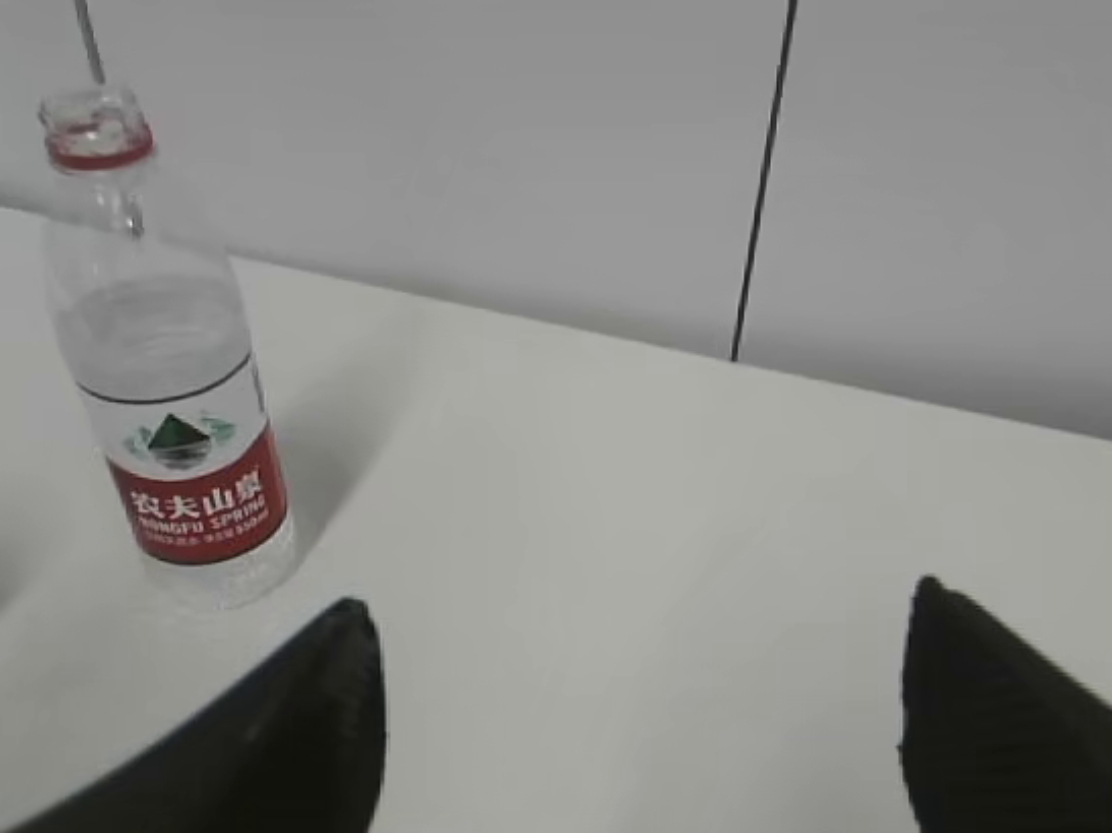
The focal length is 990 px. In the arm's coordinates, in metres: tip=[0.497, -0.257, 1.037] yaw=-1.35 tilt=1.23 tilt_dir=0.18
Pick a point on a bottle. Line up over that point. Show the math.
Bottle: pixel (181, 427)
Where the gripper would land: below the picture
Gap right in the picture: about -0.149 m
Gap up in the picture: about 0.208 m
Picture right, in the arm's axes = (cos(yaw), sin(yaw)) = (cos(-1.35), sin(-1.35)) = (0.219, -0.976)
Picture up, in the arm's axes = (-sin(yaw), cos(yaw)) = (0.976, 0.219)
Move = gap right * picture right + gap up * picture up = -0.149 * (0.219, -0.976) + 0.208 * (0.976, 0.219) = (0.170, 0.191) m
Goal = tip + move = (0.497, -0.257) + (0.170, 0.191) = (0.667, -0.066) m
Length of the move = sqrt(0.170^2 + 0.191^2) = 0.256 m
Already lined up (within 0.02 m)? 0.256 >= 0.02, so no
